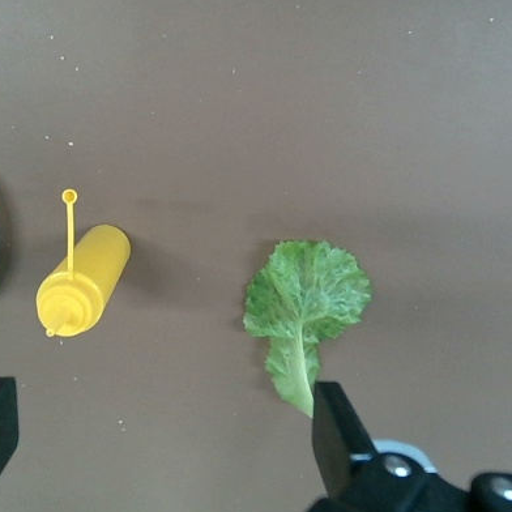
[request] To push the lettuce leaf away from the gripper, which side of it should your hand go on, right or left, as seen from the camera?
[reply] left
[request] To grab the yellow bottle at (73, 294) from the side while staying clear of the lettuce leaf, approach from its right or left side, camera's view?
[reply] left
